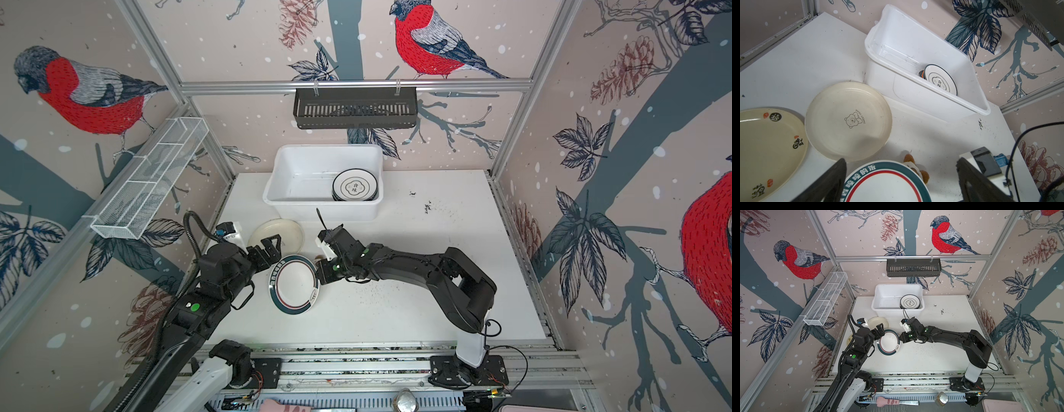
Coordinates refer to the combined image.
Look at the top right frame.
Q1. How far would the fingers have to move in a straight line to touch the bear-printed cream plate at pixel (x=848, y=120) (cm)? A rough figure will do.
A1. about 24 cm

